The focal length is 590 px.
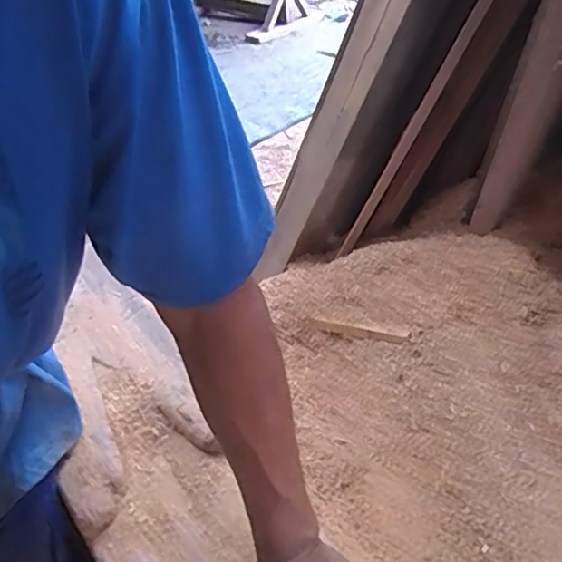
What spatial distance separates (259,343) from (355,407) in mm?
522

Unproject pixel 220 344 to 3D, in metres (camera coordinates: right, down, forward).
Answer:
(-0.045, 0.048, 0.442)

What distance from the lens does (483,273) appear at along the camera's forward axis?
39.53 inches

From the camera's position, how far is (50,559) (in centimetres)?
55.4

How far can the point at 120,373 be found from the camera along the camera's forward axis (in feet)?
2.158

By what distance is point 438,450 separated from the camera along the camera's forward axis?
81.8cm

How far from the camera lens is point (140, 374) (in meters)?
0.653

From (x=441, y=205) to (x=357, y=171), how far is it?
23.6cm

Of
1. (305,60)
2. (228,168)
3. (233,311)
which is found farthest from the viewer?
(305,60)

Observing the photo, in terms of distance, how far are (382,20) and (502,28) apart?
0.210 meters

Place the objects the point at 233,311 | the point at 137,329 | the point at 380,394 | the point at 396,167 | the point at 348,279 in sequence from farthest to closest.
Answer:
the point at 396,167 > the point at 348,279 > the point at 380,394 > the point at 137,329 > the point at 233,311

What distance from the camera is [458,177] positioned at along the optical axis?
1.157m

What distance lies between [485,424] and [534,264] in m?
0.342

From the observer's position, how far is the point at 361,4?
1.152 metres

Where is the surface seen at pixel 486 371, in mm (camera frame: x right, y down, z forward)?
(310, 136, 890)

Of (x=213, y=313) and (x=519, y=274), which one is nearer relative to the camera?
(x=213, y=313)

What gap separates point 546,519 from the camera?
27.49 inches

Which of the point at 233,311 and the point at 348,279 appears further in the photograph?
the point at 348,279

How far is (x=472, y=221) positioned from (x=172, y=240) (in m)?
0.869

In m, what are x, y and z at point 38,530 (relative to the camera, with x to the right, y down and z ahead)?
(-0.229, 0.236, 0.557)

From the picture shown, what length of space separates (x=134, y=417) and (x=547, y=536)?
1.607ft

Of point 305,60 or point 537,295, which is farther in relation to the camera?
point 305,60

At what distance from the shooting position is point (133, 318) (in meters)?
0.713
